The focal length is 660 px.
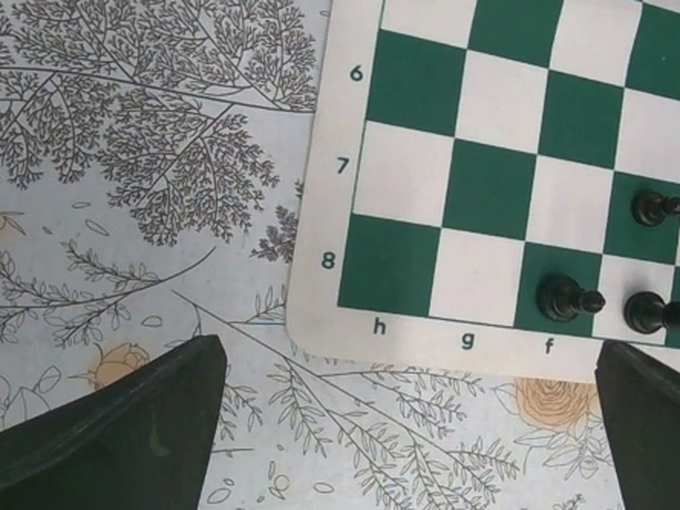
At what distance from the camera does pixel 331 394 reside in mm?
261

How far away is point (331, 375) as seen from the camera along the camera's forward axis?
0.261m

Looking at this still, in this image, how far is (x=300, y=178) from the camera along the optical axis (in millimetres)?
260

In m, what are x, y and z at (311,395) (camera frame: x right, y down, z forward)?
(-0.010, 0.055, 0.260)

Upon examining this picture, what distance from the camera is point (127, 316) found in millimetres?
251

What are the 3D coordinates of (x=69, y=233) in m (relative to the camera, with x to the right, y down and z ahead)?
(-0.096, -0.007, 0.249)

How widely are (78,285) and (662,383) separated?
20.5cm

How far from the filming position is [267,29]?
0.849 feet

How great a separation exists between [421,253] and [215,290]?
8.1cm

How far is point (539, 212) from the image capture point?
272 mm

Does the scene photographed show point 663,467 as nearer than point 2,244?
Yes

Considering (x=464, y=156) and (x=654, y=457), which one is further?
(x=464, y=156)

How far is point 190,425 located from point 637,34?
0.253 meters

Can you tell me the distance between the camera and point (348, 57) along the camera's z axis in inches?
10.31

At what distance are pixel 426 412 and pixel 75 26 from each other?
196mm

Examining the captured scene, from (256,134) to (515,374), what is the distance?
0.143 m

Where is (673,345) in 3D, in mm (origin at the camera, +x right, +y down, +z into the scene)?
(150, 41, 280)

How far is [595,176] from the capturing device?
0.903 feet

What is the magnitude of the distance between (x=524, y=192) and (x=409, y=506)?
0.138 m

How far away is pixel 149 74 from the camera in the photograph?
9.97 inches

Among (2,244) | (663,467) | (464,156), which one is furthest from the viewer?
(464,156)

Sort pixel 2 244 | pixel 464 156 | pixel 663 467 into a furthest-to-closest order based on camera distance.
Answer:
pixel 464 156 > pixel 2 244 > pixel 663 467

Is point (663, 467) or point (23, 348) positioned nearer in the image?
point (663, 467)
